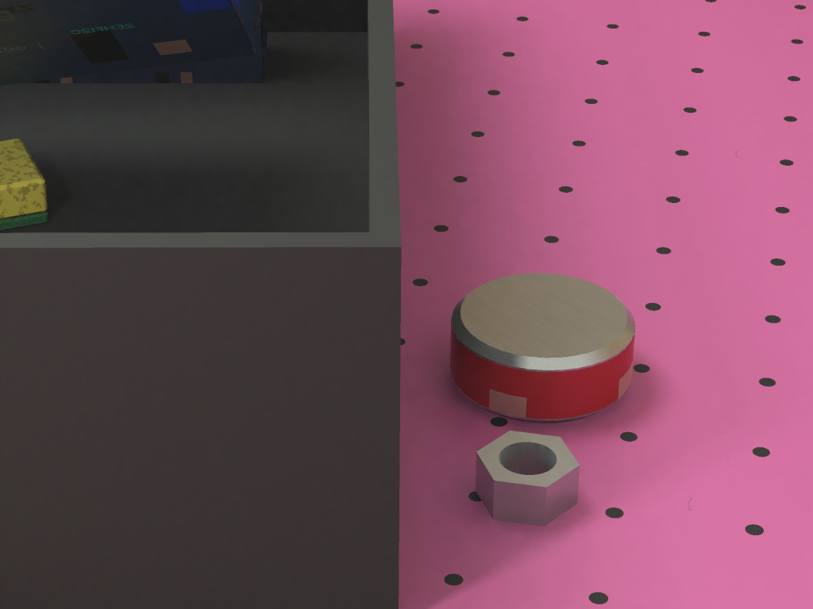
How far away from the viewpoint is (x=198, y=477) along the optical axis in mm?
778

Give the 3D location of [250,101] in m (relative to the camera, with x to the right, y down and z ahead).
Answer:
(-0.093, -0.121, 1.229)

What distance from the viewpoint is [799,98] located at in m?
1.246

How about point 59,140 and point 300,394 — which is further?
point 59,140

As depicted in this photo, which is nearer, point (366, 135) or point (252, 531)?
point (252, 531)

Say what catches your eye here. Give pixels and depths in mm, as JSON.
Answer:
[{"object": "can", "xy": [541, 347], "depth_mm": 929}]

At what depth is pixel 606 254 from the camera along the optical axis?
1.076 meters

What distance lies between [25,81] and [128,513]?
38.5 centimetres

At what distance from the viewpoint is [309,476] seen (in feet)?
2.553

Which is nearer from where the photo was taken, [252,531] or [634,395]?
[252,531]

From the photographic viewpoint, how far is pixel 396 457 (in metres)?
0.774

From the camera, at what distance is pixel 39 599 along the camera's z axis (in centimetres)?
80.5

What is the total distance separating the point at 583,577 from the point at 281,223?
329 millimetres

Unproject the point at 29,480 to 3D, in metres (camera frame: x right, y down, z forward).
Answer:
(-0.142, 0.066, 0.777)

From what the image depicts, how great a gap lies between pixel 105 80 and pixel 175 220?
0.605 feet

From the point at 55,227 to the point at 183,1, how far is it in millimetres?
158

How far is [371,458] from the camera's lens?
2.541ft

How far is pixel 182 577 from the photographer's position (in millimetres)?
801
